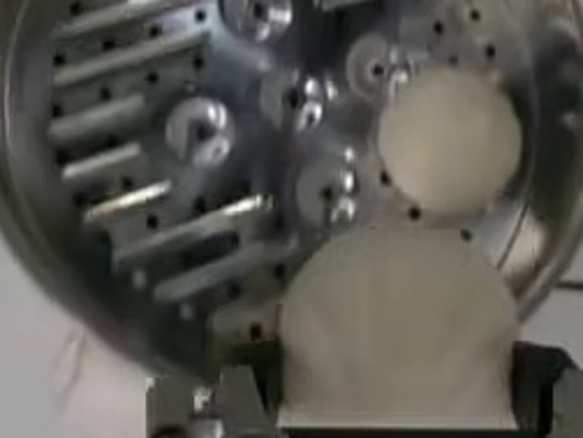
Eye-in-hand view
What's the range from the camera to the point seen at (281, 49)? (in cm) 40.4
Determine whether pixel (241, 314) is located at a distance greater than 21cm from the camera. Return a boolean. true
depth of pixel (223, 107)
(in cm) 39.5
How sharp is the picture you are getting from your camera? Blurry and low-resolution.
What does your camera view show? A round, shiny metal container with dark holes and raised ridges and bumps on its surface, with a pale round object inside it and a larger pale rounded object in front, between dark gripper parts at the bottom edge.
